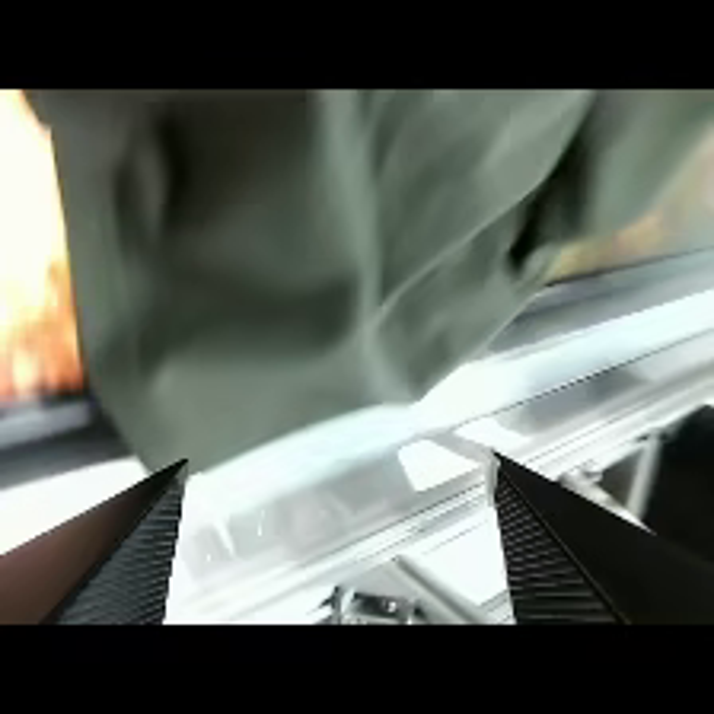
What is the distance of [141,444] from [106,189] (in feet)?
0.32

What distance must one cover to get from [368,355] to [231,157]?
0.391 feet

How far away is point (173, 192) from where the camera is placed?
26.0 cm

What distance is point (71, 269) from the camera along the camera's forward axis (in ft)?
0.82

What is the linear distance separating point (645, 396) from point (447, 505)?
220 mm

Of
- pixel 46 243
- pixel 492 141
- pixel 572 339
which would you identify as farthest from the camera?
pixel 572 339

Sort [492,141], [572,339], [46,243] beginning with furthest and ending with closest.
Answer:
[572,339] → [492,141] → [46,243]

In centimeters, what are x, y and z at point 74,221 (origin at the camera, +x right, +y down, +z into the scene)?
(-8.2, -4.7, 24.4)

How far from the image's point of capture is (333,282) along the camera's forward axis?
0.31 m

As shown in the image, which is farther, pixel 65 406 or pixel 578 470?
pixel 578 470

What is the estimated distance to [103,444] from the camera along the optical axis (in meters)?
0.28

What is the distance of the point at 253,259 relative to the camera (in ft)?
0.94

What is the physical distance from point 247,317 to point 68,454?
3.25 inches

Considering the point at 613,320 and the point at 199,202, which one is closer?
the point at 199,202

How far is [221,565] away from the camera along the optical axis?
0.35 metres

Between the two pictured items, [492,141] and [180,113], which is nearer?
[180,113]

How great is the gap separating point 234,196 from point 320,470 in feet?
0.49

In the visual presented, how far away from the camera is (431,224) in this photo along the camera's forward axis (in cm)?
34.4

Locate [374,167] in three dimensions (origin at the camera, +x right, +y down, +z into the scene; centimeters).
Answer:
(1.7, -8.3, 31.4)

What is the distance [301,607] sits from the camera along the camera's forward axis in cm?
39.6

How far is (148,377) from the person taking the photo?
280mm

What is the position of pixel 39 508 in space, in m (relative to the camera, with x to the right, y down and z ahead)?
(-0.106, 0.050, 0.276)

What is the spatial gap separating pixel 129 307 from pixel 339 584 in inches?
8.33
